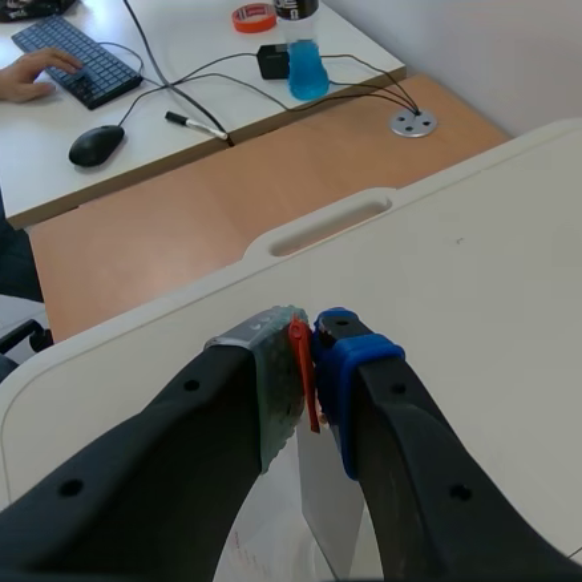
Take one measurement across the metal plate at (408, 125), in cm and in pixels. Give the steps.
Actual size ~ 7.5 cm
Edge pixels: (389, 122), (436, 125)
Size in the image = sqrt((436 - 389)**2 + (125 - 122)**2) = 47 px
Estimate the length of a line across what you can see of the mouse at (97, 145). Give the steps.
Actual size ~ 5.3 cm
Edge pixels: (85, 133), (108, 156)
Size in the image = sqrt((108 - 85)**2 + (156 - 133)**2) = 33 px
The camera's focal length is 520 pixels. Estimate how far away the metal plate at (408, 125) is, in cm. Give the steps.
Depth = focal length * actual size / size in the image = 520 * 7.5 / 47 = 83.0 cm
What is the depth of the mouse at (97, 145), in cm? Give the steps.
Depth = focal length * actual size / size in the image = 520 * 5.3 / 33 = 83.5 cm
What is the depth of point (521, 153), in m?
0.427
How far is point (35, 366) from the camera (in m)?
0.334
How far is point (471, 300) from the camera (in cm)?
34.5
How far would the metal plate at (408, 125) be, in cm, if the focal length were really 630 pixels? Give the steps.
Depth = focal length * actual size / size in the image = 630 * 7.5 / 47 = 100.5 cm
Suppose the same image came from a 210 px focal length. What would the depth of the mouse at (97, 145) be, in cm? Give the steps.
Depth = focal length * actual size / size in the image = 210 * 5.3 / 33 = 33.7 cm
